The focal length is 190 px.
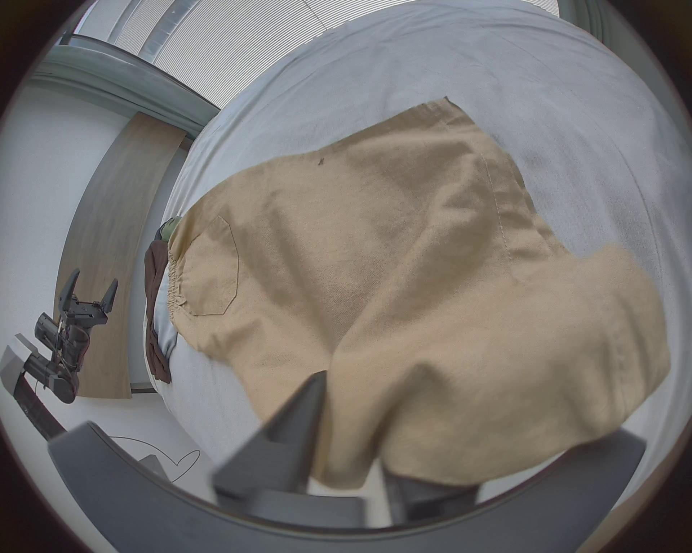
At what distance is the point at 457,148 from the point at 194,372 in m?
0.48

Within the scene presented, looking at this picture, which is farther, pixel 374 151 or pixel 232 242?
pixel 232 242

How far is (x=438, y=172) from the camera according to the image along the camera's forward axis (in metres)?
0.12

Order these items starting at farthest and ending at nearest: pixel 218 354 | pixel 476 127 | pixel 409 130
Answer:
pixel 218 354 > pixel 409 130 > pixel 476 127

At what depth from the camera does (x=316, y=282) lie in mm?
144

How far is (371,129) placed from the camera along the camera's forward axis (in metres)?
0.15

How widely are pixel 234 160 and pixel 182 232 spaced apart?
19.0 centimetres

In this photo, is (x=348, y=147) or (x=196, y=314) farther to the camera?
(x=196, y=314)

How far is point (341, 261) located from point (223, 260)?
161mm

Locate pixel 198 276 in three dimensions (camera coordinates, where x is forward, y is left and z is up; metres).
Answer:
(0.220, 0.206, 0.001)

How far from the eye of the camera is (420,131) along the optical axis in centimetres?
12.5

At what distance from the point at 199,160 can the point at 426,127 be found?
31.63 inches

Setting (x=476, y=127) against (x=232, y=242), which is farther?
(x=232, y=242)

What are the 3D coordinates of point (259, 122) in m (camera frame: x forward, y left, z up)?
(0.308, 0.185, 0.333)

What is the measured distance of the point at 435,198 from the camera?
0.12 m

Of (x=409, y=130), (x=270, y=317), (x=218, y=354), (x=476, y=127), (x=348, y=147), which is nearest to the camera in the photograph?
(x=476, y=127)

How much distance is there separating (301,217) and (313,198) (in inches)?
0.82

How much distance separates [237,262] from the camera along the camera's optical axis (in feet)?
0.65

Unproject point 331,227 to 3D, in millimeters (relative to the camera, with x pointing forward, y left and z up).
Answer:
(136, 11, 37)

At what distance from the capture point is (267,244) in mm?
156

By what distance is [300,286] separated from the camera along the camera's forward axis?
15.7 cm

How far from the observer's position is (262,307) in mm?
197

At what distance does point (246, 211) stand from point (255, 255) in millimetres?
46
